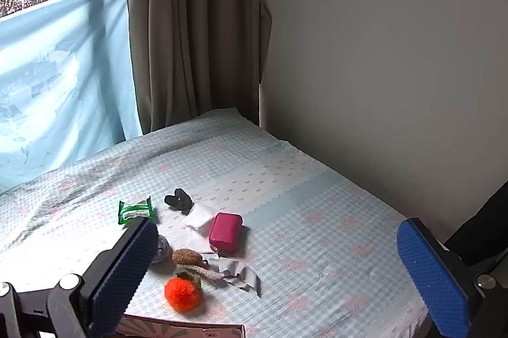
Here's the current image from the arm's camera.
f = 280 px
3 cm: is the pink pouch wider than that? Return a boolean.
True
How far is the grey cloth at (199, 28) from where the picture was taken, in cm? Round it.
103
